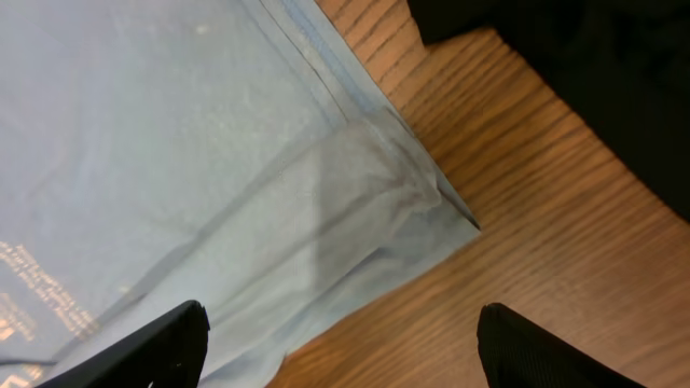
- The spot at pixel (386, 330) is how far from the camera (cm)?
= 22.1
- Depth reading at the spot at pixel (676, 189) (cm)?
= 17.2
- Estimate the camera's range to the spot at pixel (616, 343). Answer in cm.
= 19.8
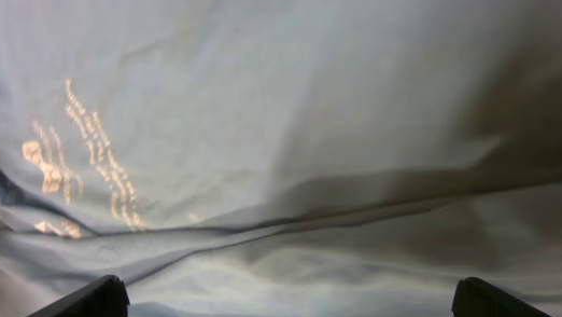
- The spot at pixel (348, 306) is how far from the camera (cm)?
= 17.4
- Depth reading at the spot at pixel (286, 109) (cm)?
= 15.3
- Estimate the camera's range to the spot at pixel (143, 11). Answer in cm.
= 16.8
